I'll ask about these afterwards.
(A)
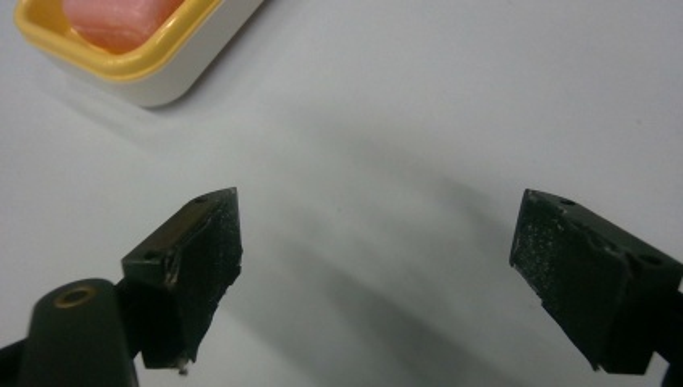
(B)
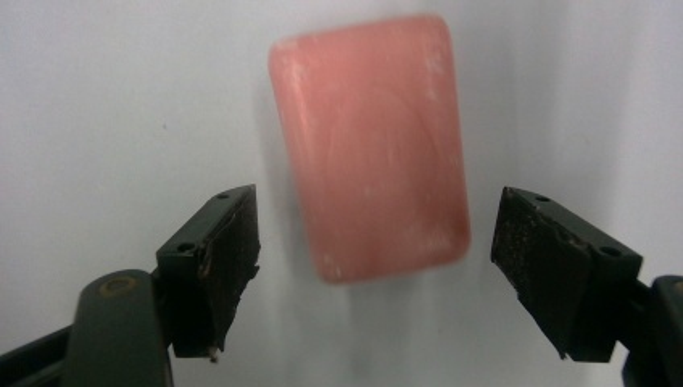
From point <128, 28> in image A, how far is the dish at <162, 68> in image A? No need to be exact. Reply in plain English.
Straight line: 1 in.
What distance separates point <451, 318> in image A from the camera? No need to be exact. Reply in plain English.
Point <451, 318> in image A sits about 5 in away.
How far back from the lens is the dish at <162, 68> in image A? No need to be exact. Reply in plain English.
6 in or so.
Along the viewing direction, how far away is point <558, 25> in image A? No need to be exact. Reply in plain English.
Its depth is about 7 in.
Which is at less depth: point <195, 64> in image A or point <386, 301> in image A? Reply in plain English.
I'd say point <386, 301> in image A.
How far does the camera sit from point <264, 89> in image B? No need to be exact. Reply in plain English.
Estimated at 5 in.
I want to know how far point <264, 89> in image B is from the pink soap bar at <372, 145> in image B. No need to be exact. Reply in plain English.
The distance is about 2 in.
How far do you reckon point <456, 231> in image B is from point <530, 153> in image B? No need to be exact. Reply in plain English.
2 in or so.
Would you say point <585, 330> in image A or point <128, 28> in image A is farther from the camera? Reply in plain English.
Point <128, 28> in image A sits farther back.
